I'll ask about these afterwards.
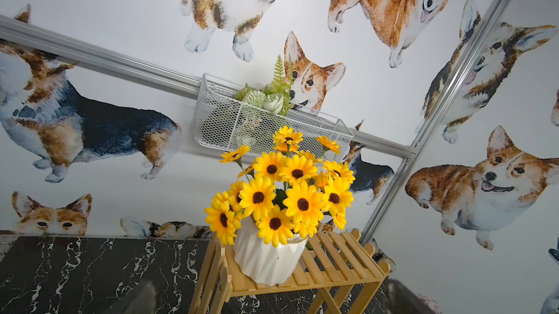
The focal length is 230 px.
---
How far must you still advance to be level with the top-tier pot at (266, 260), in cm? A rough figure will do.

14 centimeters.

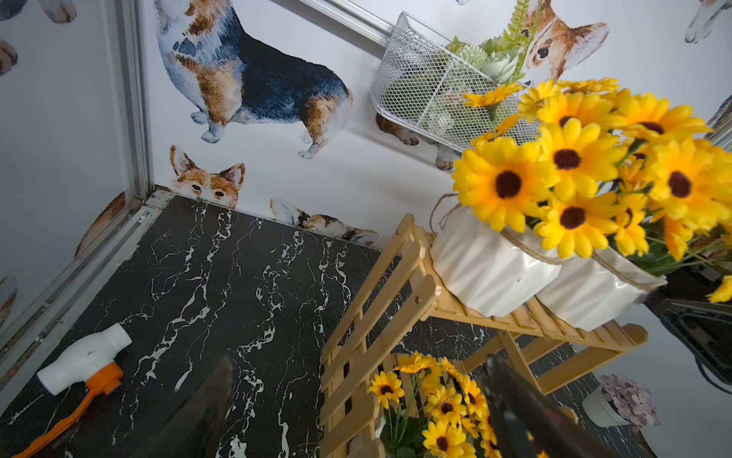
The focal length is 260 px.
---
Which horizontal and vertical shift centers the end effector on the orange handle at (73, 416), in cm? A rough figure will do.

29 centimeters to the left and 19 centimeters down.

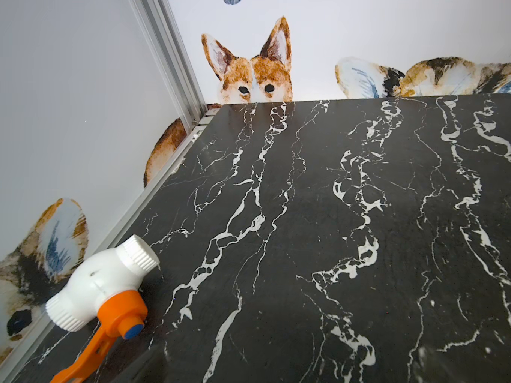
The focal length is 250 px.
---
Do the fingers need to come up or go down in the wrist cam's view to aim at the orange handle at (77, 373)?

Down.

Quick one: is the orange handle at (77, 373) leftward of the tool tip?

Yes.

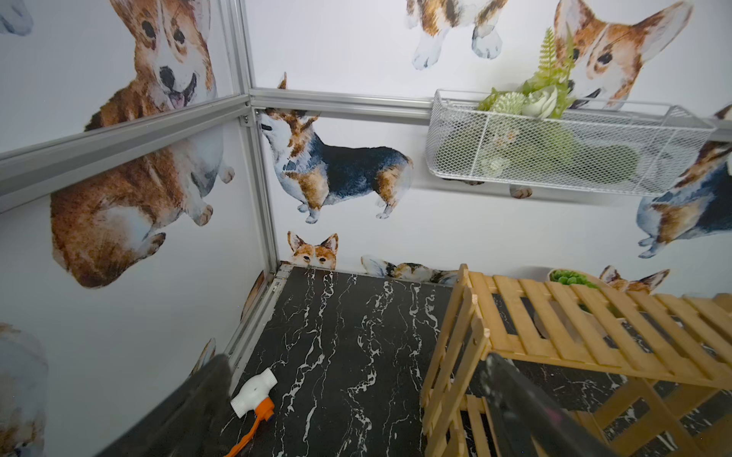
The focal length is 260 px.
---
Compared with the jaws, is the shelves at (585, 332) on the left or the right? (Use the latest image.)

Right.

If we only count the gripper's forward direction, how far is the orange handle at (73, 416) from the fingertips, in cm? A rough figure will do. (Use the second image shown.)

9 centimeters.

